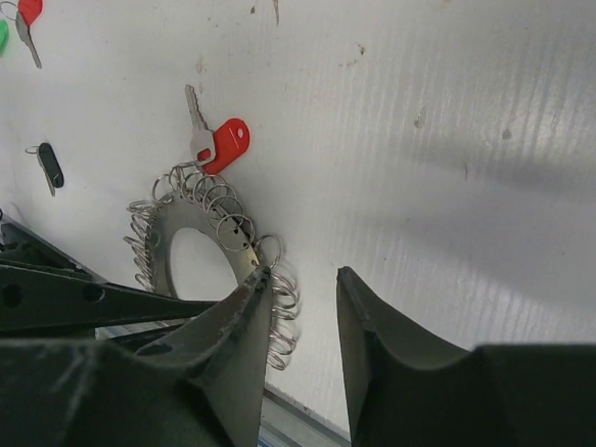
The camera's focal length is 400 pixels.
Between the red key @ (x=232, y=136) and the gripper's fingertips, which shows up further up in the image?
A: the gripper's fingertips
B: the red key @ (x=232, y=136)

B

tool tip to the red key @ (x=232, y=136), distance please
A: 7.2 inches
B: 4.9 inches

B

